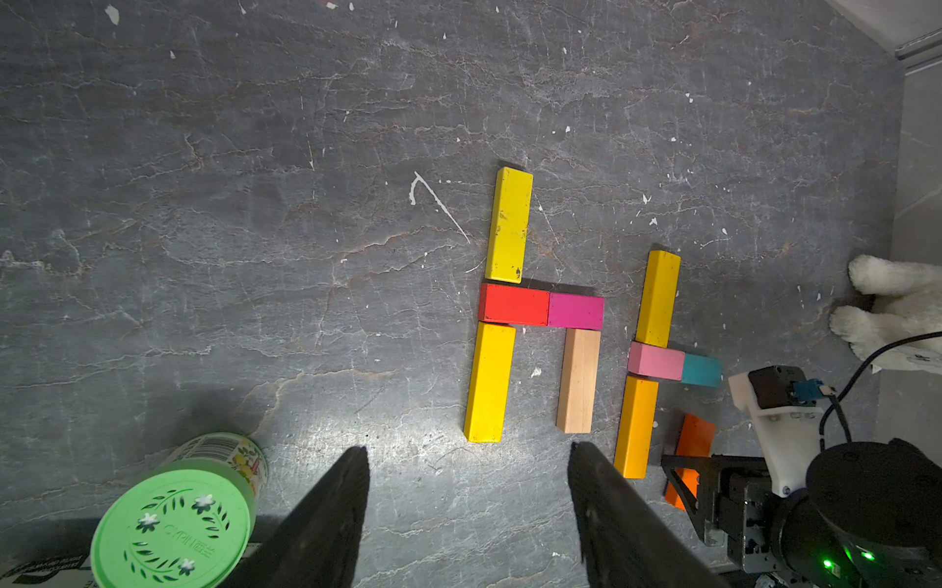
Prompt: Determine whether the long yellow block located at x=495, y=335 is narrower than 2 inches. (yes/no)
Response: yes

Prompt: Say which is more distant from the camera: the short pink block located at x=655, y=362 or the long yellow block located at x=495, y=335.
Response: the short pink block

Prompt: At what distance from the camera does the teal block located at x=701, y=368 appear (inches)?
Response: roughly 13.9 inches

